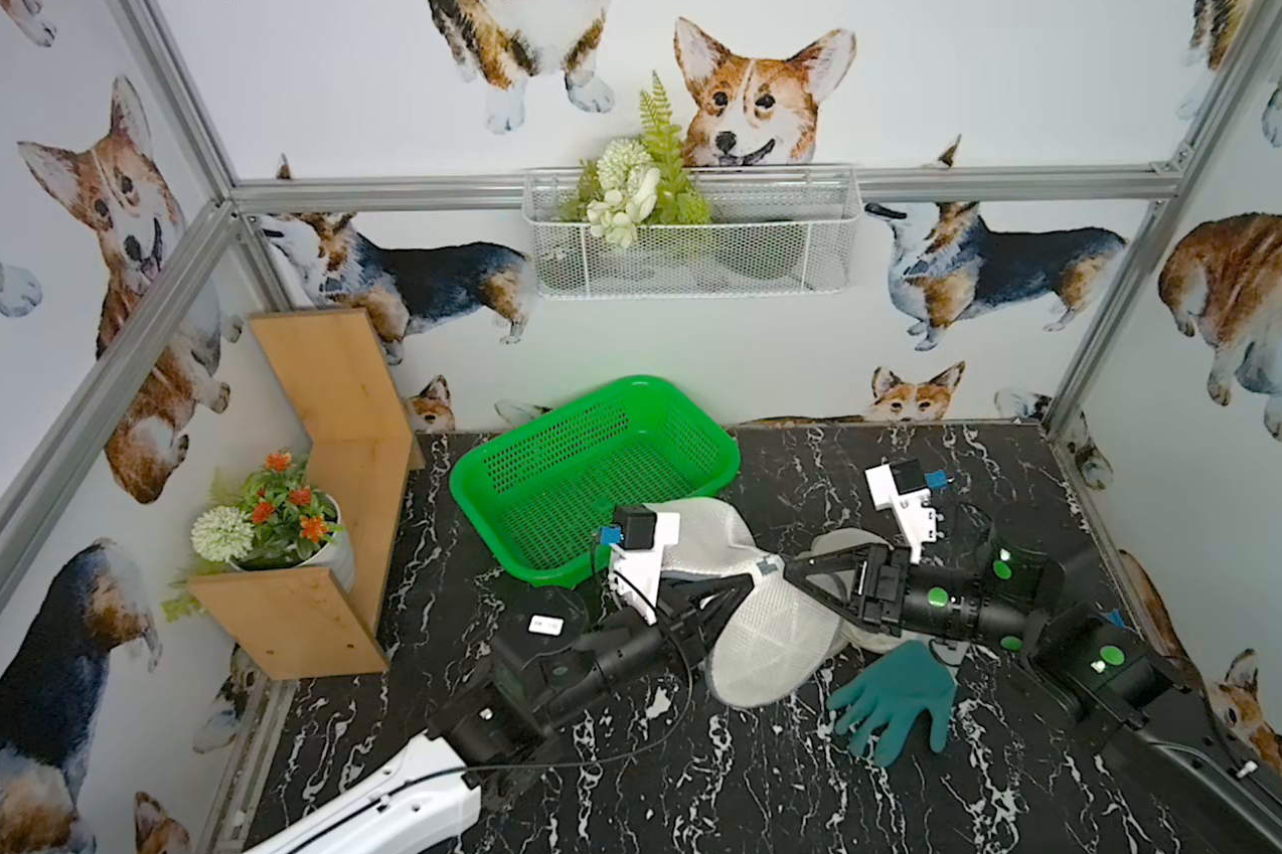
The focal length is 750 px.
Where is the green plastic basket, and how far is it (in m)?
(539, 491), 1.153 m
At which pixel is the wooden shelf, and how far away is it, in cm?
(295, 623), 85.3 cm
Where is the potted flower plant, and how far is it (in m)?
(278, 518), 0.839 m
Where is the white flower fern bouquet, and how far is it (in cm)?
(628, 188), 80.9 cm
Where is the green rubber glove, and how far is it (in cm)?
(909, 679), 94.5 cm
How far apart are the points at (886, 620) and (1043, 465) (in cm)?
77.0
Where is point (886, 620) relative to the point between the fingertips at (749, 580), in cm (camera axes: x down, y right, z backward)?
2.0, 9.6, 8.8
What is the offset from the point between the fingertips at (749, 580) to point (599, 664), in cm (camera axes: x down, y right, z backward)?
5.7, -12.5, 7.3
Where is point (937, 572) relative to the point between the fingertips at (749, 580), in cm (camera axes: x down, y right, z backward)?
-1.4, 14.4, 6.2
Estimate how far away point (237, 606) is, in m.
0.844
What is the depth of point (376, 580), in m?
0.971
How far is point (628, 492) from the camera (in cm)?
115.2
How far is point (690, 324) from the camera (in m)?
1.124
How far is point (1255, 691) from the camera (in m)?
0.882
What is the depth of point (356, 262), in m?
1.030
